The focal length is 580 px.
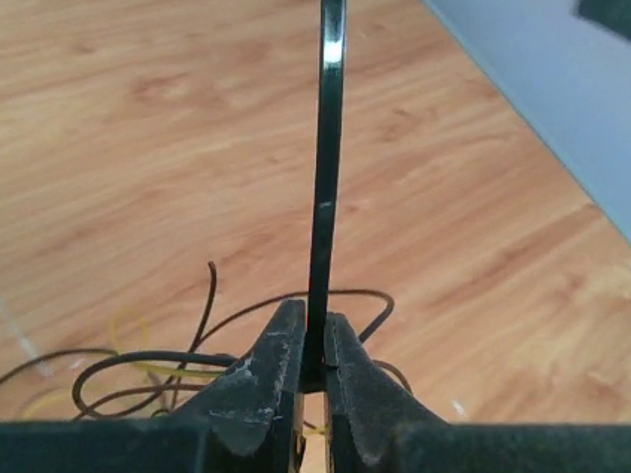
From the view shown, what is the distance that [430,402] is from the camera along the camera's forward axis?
456 mm

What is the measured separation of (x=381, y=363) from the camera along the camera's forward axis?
45.9 cm

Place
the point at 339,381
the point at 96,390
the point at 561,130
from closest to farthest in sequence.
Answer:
the point at 339,381 < the point at 96,390 < the point at 561,130

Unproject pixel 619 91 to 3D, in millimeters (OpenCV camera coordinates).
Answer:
(332, -158, 635)

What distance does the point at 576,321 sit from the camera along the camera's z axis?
1.770ft

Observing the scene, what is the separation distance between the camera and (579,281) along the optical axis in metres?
0.565

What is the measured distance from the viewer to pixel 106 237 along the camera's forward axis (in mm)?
445

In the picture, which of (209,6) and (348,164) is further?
(209,6)

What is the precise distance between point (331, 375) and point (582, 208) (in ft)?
1.942

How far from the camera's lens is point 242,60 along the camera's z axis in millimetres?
577

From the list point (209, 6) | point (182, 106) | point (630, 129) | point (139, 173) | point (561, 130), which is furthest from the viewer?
point (561, 130)

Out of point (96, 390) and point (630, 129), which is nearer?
point (96, 390)

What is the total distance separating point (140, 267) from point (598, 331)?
0.416 m

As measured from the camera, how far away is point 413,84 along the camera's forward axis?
0.634m

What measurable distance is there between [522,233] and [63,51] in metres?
0.461

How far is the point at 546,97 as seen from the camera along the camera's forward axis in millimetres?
704

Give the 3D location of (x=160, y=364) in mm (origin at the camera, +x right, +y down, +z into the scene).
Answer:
(-110, 91, 409)

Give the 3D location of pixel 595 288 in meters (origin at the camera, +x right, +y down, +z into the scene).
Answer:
(0.275, 0.051, 0.567)

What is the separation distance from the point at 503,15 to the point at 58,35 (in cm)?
50.4

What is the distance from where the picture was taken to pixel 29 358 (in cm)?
38.6

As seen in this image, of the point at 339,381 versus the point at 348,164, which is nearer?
the point at 339,381

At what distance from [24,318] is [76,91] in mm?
208

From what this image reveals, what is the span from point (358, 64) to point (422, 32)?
0.115 m
